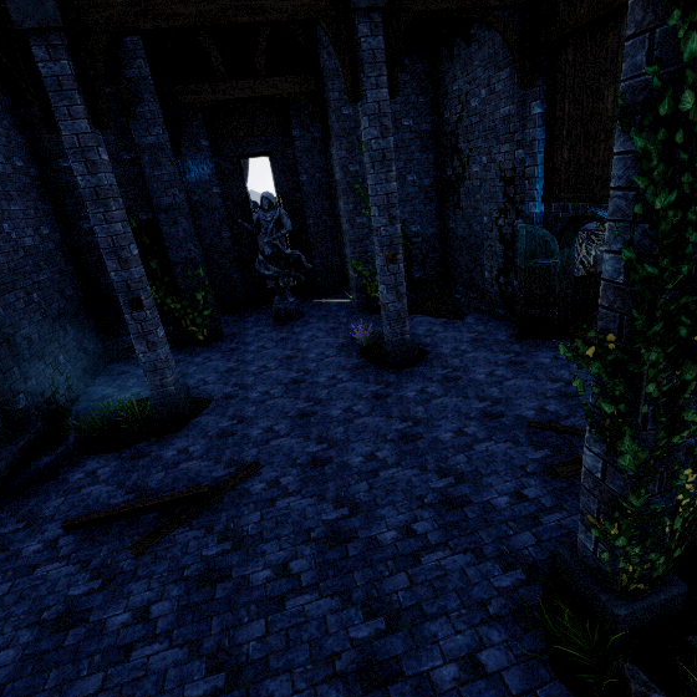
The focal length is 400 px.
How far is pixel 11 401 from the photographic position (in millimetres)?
6989

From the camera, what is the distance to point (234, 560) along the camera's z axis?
15.7 ft

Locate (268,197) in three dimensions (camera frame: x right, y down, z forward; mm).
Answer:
(-2514, -4764, 12359)

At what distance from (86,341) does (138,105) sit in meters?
6.25

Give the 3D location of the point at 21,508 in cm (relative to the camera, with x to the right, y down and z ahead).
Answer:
(-501, 244, 622)

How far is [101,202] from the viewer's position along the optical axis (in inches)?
259

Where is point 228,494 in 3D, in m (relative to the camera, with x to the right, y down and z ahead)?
(-1.74, 2.11, 5.86)

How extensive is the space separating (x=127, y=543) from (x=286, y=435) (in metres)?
2.73

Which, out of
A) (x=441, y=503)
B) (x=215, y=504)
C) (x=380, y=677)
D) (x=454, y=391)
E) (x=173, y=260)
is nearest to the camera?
(x=380, y=677)

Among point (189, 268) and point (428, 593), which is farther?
point (189, 268)

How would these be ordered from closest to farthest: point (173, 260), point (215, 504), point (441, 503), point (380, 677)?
point (380, 677)
point (441, 503)
point (215, 504)
point (173, 260)

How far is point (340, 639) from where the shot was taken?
381 centimetres

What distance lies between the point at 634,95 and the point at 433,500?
456 centimetres

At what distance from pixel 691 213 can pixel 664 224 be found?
0.13 metres

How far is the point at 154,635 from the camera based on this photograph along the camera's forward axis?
4096mm

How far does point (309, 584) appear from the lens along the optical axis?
14.3 feet

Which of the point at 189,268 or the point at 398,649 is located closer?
the point at 398,649

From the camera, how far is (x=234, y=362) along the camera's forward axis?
10544 mm

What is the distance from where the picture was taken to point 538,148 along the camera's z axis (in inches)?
319

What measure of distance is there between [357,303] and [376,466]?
774cm

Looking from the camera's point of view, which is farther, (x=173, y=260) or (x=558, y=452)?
(x=173, y=260)

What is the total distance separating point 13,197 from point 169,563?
8.75m

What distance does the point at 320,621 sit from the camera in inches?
157
